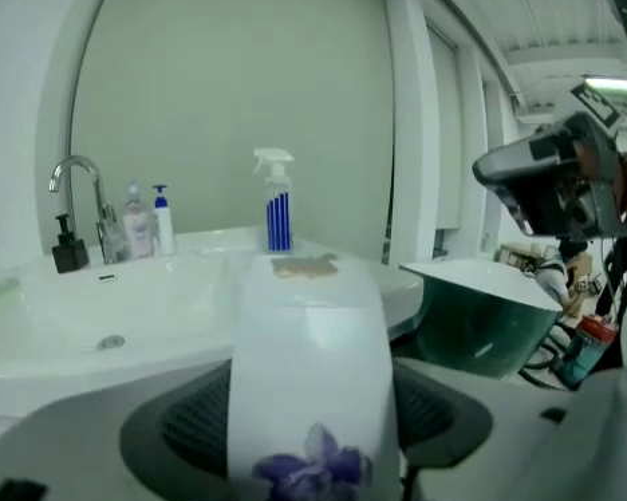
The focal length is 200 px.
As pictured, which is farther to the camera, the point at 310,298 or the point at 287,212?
the point at 287,212

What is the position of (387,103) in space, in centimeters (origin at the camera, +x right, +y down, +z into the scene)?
(44.7, -89.8, 104.6)

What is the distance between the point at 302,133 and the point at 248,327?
938mm

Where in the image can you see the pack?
(312,390)

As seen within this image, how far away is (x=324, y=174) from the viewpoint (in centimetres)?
93.7

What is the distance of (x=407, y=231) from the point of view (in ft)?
3.78

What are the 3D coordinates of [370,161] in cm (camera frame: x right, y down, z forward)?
(31.6, -50.2, 106.4)

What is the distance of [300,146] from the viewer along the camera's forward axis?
0.85 m

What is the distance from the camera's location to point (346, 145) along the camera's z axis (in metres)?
0.96

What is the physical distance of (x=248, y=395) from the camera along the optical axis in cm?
6.6

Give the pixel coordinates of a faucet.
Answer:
[98, 193]

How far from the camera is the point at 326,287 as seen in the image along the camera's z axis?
0.10 metres

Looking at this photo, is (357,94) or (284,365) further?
(357,94)

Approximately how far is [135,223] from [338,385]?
563 millimetres

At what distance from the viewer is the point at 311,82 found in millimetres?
795

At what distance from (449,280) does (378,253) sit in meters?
0.71

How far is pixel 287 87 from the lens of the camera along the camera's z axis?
0.75m

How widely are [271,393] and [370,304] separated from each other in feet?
0.19

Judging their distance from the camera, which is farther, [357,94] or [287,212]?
[357,94]
